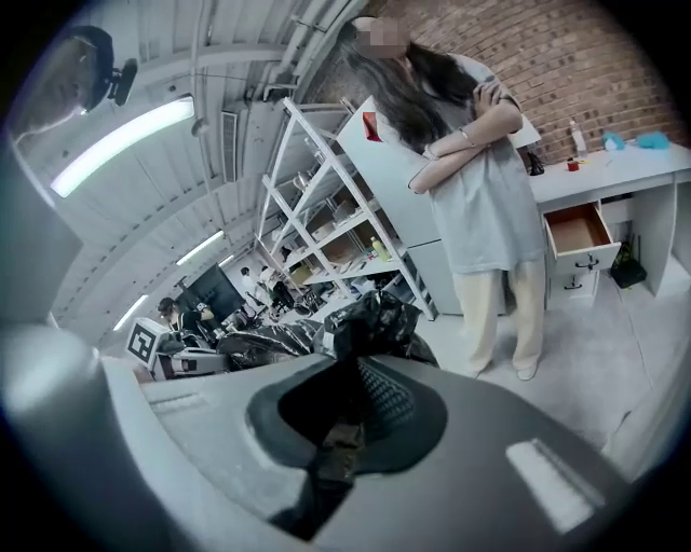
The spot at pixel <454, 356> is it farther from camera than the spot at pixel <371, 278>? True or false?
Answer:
false
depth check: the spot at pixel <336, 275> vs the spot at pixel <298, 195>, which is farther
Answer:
spot at pixel <298, 195>
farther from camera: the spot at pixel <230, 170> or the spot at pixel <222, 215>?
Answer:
spot at pixel <222, 215>
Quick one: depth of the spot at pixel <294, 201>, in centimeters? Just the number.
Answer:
250
